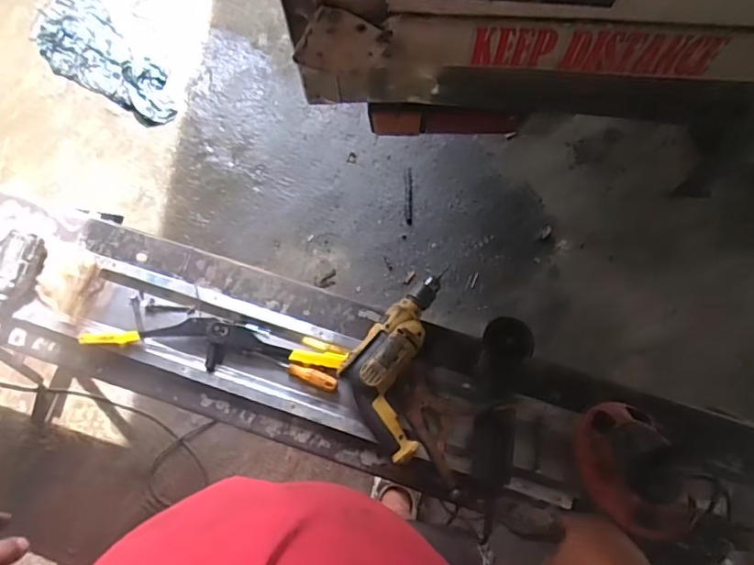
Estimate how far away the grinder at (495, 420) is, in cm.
88.9
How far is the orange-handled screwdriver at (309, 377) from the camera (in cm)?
92.1
